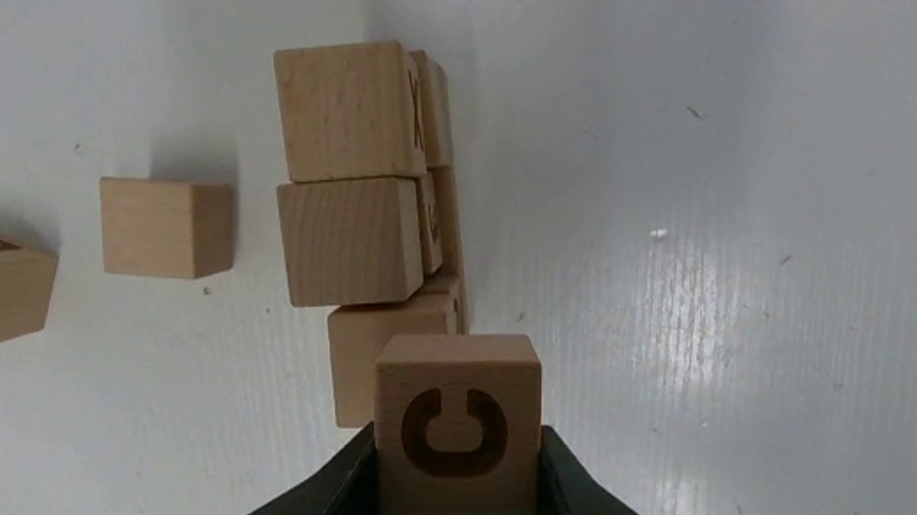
Question: Planning a pinch grasp on the plain light-tan wooden cube @ (x=168, y=230): how wide is it? Round it. Reply in plain English.
Answer: To fit around the plain light-tan wooden cube @ (x=168, y=230), the fingers should spread 0.04 m.

Question: I want the one farther from the camera, the plain light-tan wooden cube @ (x=168, y=230) or the block @ (x=459, y=410). Reply in plain English.
Answer: Between the plain light-tan wooden cube @ (x=168, y=230) and the block @ (x=459, y=410), the more distant from the lens is the plain light-tan wooden cube.

